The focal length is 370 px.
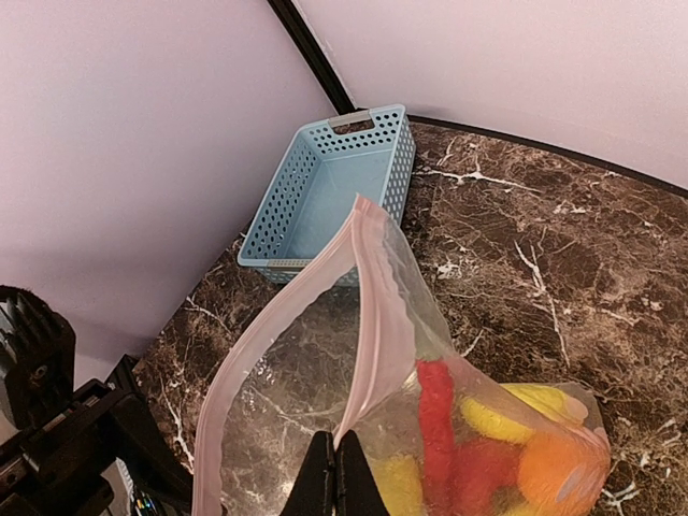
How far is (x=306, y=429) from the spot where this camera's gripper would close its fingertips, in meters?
0.356

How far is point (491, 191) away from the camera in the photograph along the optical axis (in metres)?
0.477

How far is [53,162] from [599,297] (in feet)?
2.552

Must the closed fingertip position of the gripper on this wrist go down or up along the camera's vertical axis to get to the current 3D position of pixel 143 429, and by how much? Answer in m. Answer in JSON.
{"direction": "down", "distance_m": 0.034}

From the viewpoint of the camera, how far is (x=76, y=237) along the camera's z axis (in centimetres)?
52.5

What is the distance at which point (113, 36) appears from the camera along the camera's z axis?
1.455 ft

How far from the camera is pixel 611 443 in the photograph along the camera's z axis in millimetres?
252

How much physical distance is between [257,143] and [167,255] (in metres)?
0.282

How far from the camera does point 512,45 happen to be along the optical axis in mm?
399

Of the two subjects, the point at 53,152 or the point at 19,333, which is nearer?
the point at 19,333

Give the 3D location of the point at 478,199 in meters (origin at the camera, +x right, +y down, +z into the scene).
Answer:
(0.200, -0.082, 0.480)

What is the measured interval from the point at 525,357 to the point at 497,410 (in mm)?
112

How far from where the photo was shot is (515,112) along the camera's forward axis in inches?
19.42

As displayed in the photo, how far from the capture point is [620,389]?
0.274m

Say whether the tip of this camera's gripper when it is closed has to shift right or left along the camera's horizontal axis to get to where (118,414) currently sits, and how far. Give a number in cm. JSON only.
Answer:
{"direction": "left", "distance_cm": 10.8}

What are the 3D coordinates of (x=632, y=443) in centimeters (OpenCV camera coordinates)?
(28.5, 17.6, 24.0)

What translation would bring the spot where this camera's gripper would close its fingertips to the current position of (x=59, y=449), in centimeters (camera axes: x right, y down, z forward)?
(-12.8, 3.7, 2.8)

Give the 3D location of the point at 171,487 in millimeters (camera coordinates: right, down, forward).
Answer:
(-79, 111, 143)

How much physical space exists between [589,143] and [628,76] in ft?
0.445

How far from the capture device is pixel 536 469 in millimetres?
213

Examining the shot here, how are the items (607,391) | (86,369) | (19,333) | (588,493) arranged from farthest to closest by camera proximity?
(86,369) > (607,391) > (588,493) > (19,333)

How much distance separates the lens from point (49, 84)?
1.335 feet

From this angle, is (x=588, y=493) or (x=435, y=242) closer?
(x=588, y=493)

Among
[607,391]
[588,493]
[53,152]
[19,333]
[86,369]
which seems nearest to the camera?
[19,333]

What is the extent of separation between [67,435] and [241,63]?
662mm

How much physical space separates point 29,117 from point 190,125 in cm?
28.9

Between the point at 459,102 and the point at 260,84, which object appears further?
the point at 260,84
